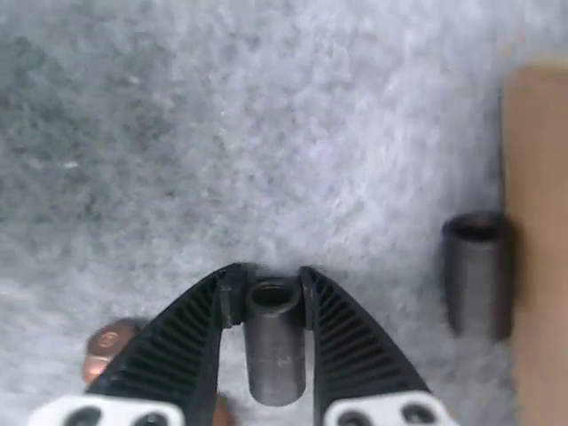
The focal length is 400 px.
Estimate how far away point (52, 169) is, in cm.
10.6
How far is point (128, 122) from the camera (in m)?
0.102
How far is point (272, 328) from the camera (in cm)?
10.6
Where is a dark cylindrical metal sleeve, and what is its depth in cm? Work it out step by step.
Pixel: (276, 356)
Edge pixels: (274, 276), (274, 406)
Apparent size = 406 - 276 = 130 px
Physical size ≈ 3.8 cm
Depth = focal length · physical size / apparent size = 400 · 3.8 / 130 = 11.7 cm
